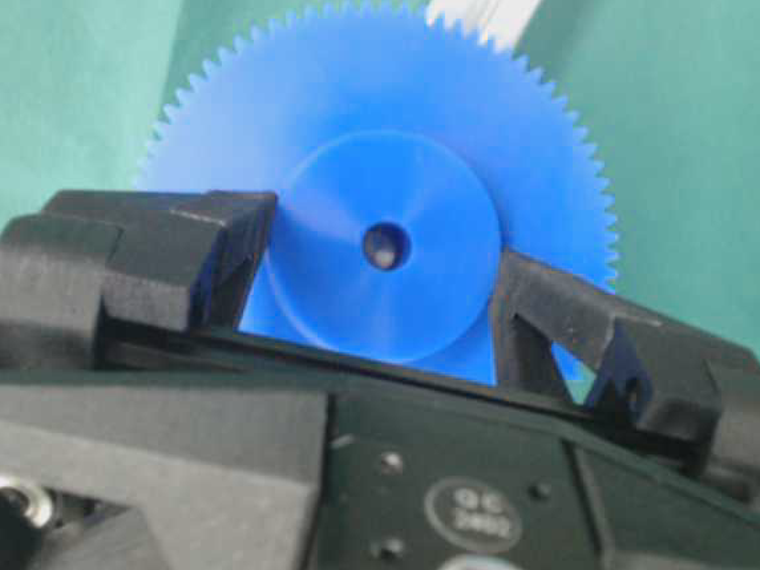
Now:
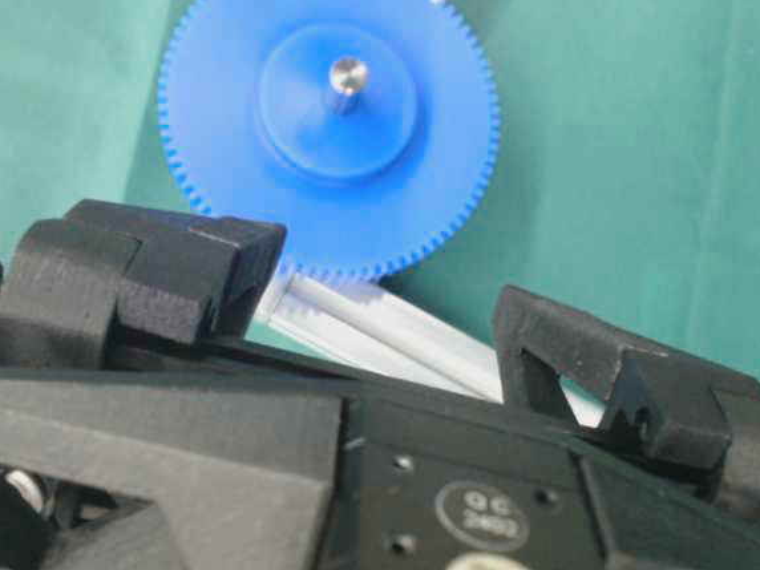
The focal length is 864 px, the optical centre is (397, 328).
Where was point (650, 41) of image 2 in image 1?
[759, 121]
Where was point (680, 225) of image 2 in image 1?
out of view
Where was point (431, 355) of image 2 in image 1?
hidden
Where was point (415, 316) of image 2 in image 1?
hidden
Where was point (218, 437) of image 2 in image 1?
moved
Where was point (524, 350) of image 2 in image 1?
moved
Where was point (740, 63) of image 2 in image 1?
out of view
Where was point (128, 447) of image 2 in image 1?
moved
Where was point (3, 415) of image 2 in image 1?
moved
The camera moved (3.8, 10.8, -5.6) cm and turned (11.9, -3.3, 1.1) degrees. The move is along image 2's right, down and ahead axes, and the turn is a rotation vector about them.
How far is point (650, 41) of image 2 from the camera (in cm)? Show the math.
Match in image 1: (759, 121)
Lens distortion: small
With the camera's turn undone = (759, 121) rotated by (-11.9, 3.3, -1.1) degrees = (805, 294)
Disparity in y = 294 − 41 = 253 px
Pixels from centre = 294 − 328 = -34 px
Depth = (focal length × move down − pixels from centre × move ahead) / disparity = (864 × 10.8 − (-34) × (-5.6)) / 253 = (9331.2 − 190.4) / 253 = 9140.8 / 253 = 36.1 cm
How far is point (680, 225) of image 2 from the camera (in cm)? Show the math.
Match in image 1: out of view, so can't triangulate
Depth ≈ 35.3 cm
